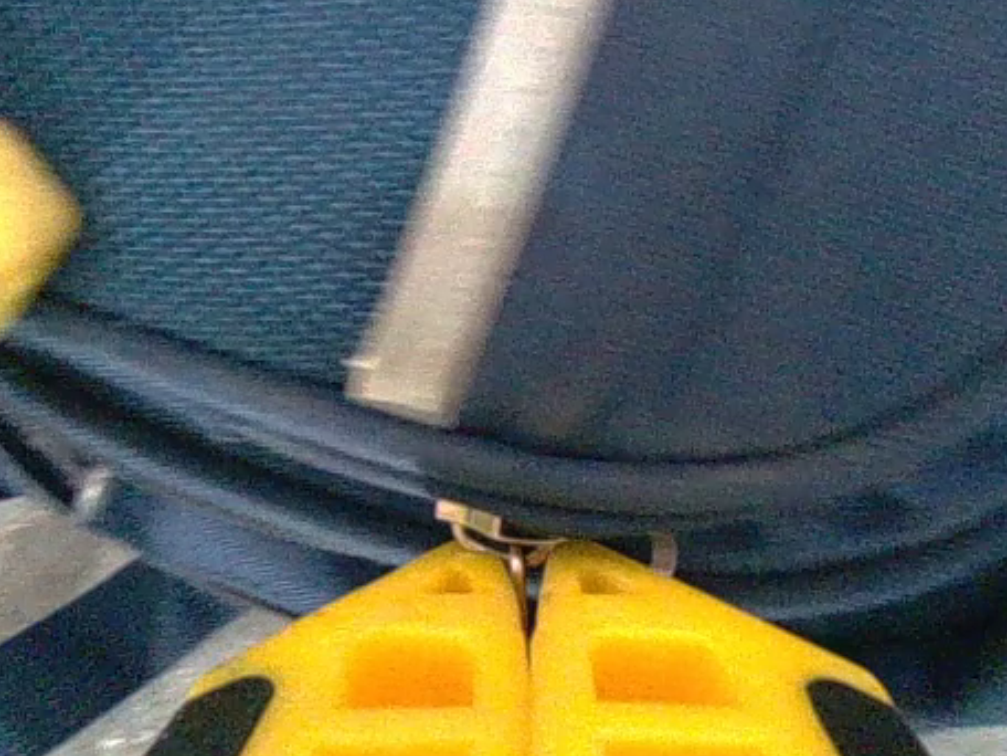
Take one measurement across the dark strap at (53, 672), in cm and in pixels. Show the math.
Real size: about 2.5 cm
Edges: (27, 630), (85, 724)
Size in pixels = sqrt((85 - 27)^2 + (724 - 630)^2) = 110 px
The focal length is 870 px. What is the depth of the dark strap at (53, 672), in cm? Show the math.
Distance = focal length * real size / size in pixels = 870 * 2.5 / 110 = 19.8 cm
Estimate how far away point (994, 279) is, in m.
0.087
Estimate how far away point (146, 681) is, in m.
0.186
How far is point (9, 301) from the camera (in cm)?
8.1
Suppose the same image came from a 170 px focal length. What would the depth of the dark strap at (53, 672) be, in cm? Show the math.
Distance = focal length * real size / size in pixels = 170 * 2.5 / 110 = 3.9 cm
